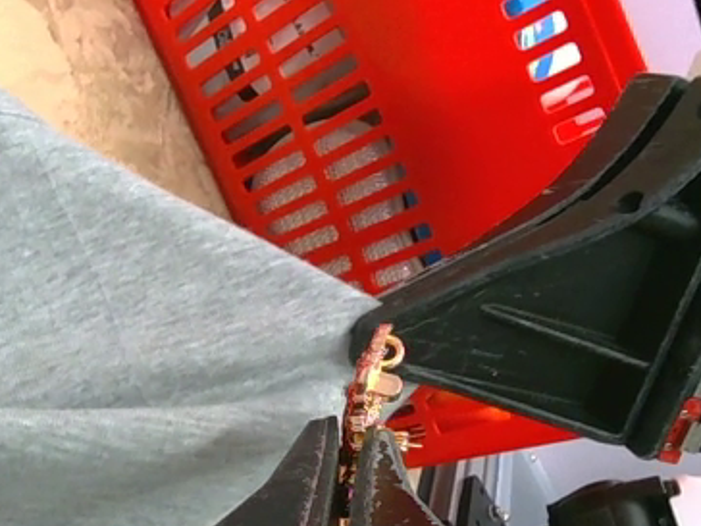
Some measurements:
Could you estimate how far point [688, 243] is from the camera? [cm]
19.4 centimetres
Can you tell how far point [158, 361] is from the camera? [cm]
19.6 centimetres
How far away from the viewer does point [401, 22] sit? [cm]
37.4 centimetres
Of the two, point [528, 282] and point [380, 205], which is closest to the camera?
Point [528, 282]
